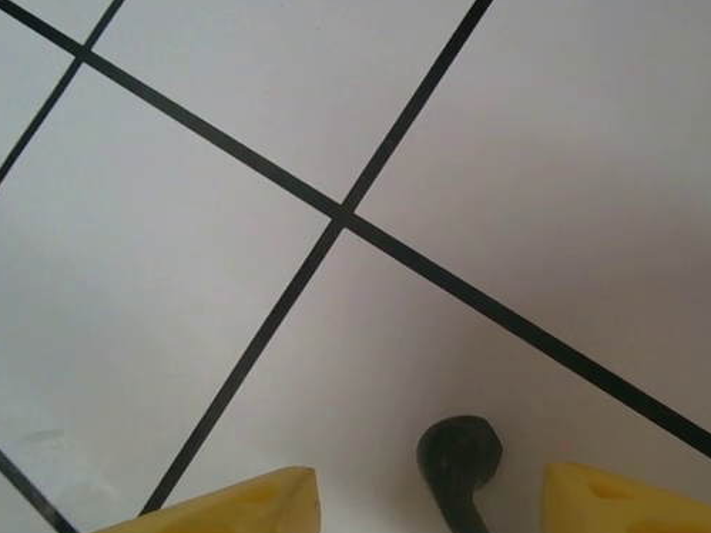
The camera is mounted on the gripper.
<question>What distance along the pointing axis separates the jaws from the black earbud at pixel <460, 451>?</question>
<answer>1.5 centimeters</answer>
